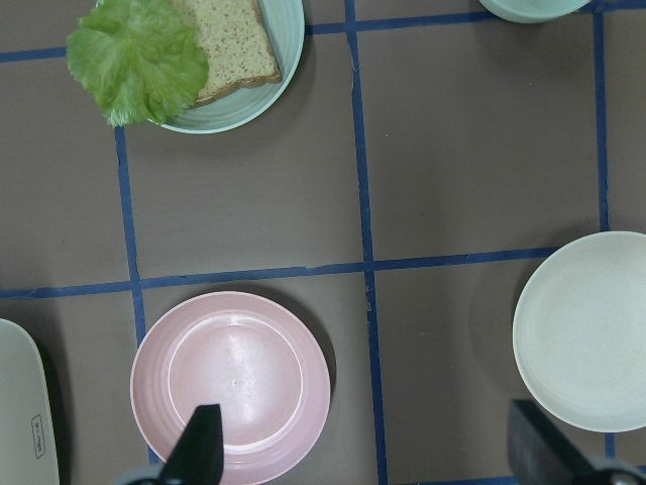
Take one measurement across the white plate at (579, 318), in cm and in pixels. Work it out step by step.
Real size ≈ 19.1 cm
Opposite edges: (579, 239), (579, 426)
Size in pixels = 426 - 239 = 187 px
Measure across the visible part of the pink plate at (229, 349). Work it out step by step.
Real size ≈ 20.2 cm
Opposite edges: (139, 348), (323, 424)
Size in pixels = √((323 - 139)² + (424 - 348)²) = 199 px
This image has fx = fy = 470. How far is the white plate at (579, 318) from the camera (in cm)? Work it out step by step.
Depth = focal length · real size / size in pixels = 470 · 19.1 / 187 = 48.0 cm
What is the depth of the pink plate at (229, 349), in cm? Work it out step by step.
Depth = focal length · real size / size in pixels = 470 · 20.2 / 199 = 47.7 cm
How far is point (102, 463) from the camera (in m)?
0.507
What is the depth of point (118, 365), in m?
0.500
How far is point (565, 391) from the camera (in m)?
0.485
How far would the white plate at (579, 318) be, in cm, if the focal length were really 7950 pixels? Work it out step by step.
Depth = focal length · real size / size in pixels = 7950 · 19.1 / 187 = 812.0 cm
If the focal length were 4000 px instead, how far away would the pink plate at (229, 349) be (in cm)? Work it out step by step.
Depth = focal length · real size / size in pixels = 4000 · 20.2 / 199 = 406.0 cm
